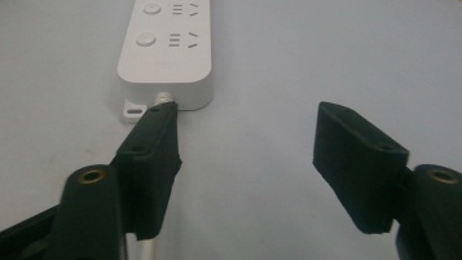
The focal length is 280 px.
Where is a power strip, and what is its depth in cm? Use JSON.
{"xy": [165, 62], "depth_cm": 20.3}
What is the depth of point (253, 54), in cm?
26.1
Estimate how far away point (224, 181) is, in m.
0.18
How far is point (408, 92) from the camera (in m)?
0.24
